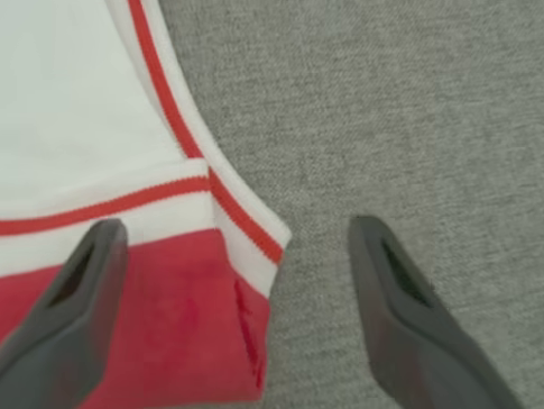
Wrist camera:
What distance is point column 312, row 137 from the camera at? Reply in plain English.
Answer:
Relative to the camera, point column 312, row 137 sits at a depth of 5.4 in.
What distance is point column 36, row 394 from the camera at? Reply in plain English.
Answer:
Relative to the camera, point column 36, row 394 sits at a depth of 2.7 in.
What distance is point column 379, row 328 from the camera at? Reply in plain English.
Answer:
Relative to the camera, point column 379, row 328 sits at a depth of 3.5 in.
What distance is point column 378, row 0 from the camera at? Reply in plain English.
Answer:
Relative to the camera, point column 378, row 0 sits at a depth of 5.9 in.
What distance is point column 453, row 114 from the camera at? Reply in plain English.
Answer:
Relative to the camera, point column 453, row 114 sits at a depth of 5.6 in.
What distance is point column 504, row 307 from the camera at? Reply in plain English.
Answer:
Relative to the camera, point column 504, row 307 sits at a depth of 5.2 in.
